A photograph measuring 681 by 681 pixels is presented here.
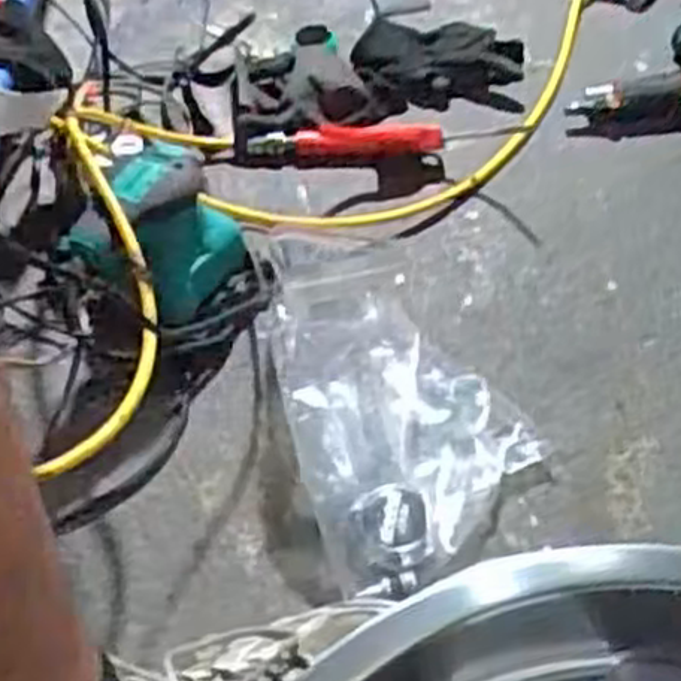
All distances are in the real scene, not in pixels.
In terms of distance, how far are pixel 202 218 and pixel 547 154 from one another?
1.210 feet

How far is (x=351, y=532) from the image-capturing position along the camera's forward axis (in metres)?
0.766

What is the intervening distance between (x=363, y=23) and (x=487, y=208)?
310 mm

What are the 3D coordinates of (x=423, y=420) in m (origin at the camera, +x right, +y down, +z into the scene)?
(0.062, 0.059, 0.823)

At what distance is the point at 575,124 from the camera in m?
1.047

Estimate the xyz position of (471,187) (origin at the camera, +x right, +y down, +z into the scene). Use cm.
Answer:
(12.0, -14.1, 100.1)

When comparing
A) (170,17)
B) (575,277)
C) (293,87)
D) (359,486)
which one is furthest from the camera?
(170,17)

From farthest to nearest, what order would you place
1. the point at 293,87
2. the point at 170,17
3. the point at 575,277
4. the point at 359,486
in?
1. the point at 170,17
2. the point at 293,87
3. the point at 575,277
4. the point at 359,486

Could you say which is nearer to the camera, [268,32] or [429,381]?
[429,381]

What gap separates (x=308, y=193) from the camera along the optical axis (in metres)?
1.015

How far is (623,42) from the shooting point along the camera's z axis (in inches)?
43.96

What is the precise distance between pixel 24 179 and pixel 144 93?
146mm

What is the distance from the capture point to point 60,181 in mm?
979

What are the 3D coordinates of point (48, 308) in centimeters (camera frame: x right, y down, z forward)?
(-23.6, -2.6, 89.0)

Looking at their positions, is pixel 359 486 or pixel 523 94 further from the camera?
pixel 523 94

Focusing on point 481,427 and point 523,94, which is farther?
point 523,94

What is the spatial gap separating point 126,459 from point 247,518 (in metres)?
0.104

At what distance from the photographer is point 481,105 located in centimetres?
107.2

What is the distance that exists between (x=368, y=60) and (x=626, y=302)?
379 mm

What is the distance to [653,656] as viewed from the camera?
1.858 feet

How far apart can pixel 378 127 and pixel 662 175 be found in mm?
272

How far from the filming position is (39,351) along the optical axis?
2.920ft

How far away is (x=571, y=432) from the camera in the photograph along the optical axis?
0.837 meters
